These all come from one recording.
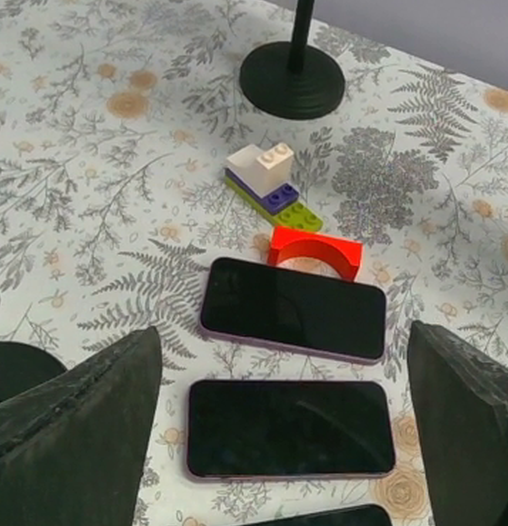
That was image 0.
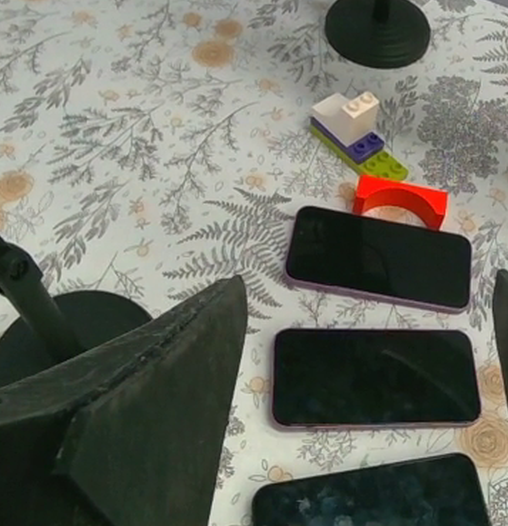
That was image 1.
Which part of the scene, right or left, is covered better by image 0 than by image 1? right
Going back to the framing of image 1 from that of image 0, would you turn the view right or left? left
